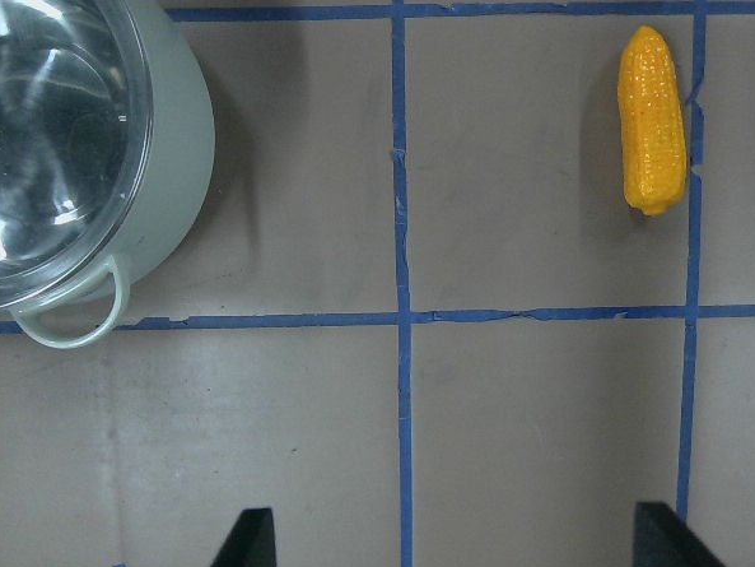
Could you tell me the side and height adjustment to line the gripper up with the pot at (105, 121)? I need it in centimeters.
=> Left 22.9 cm and up 16.5 cm.
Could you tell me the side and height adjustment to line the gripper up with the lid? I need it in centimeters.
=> Left 24.7 cm and up 18.7 cm.
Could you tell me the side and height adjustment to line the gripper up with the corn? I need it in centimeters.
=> Right 16.7 cm and up 14.9 cm.
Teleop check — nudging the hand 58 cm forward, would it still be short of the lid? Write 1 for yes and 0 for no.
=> 0
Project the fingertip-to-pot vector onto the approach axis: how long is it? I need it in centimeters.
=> 27.7 cm.
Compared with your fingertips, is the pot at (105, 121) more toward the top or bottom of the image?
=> Top.
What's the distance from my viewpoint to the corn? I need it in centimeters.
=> 42.8 cm.
